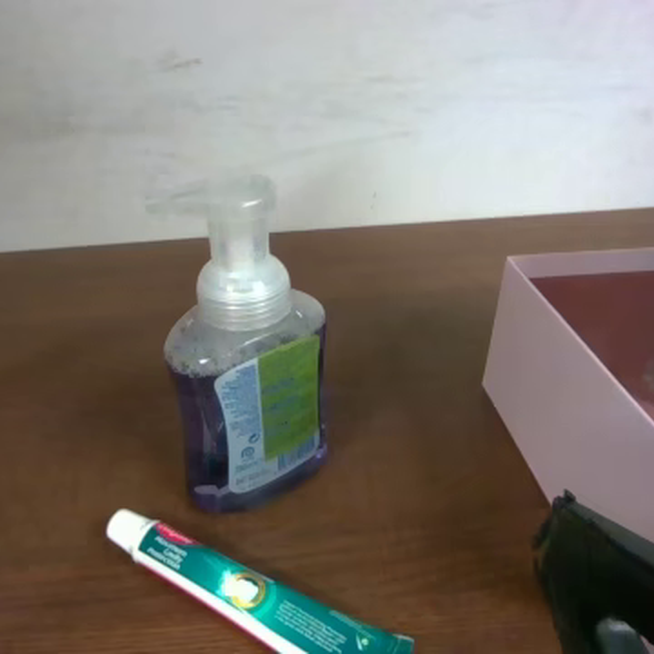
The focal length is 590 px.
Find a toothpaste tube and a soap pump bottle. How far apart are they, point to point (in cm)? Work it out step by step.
Toothpaste tube: pixel (284, 618), depth ≈ 24.0 cm
Soap pump bottle: pixel (247, 338), depth ≈ 25.5 cm
Difference in the image plane ≈ 11.5 cm
Depth difference = 25.5 - 24.0 = 1.5 cm
Total distance = √(difference in the image plane² + depth difference²) = √(11.5² + 1.5²) = 11.6 cm
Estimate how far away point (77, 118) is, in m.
0.548
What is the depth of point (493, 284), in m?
0.499
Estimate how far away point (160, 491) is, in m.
0.323
